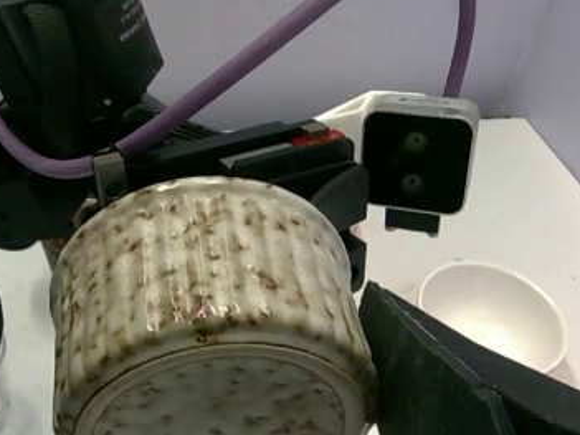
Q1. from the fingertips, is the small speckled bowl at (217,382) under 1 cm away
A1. no

